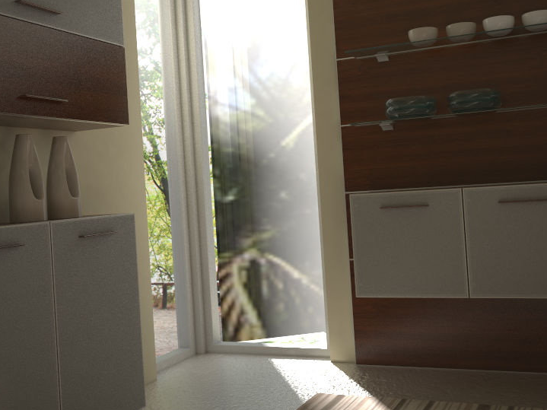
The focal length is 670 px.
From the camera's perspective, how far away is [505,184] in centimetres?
361

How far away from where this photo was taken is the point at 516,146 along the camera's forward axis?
3.63 meters

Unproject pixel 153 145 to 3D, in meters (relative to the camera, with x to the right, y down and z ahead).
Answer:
(-0.77, -0.38, 4.36)

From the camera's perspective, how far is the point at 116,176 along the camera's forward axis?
384cm

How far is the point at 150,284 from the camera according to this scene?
13.4ft

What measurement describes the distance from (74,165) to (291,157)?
1.57 meters

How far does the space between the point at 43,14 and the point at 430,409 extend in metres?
2.50

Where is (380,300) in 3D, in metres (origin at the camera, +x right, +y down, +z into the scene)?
(0.63, 0.57, 4.01)

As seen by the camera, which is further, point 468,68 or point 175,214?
point 175,214

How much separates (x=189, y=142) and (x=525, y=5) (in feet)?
7.59

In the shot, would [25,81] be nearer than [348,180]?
Yes

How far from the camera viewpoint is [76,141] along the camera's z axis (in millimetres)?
3558

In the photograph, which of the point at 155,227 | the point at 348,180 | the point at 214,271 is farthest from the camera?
the point at 214,271

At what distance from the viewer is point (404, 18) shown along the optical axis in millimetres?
3864

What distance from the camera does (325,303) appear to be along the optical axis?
4313 millimetres

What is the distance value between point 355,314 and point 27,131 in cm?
212

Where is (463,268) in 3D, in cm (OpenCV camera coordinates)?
(98, 33, 346)

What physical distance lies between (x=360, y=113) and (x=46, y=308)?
2.10 metres

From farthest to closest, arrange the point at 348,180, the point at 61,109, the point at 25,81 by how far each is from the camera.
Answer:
the point at 348,180, the point at 61,109, the point at 25,81

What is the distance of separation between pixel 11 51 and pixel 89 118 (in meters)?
0.50

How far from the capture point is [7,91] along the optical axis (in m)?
2.72

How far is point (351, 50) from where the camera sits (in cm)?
401

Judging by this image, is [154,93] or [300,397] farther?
[154,93]
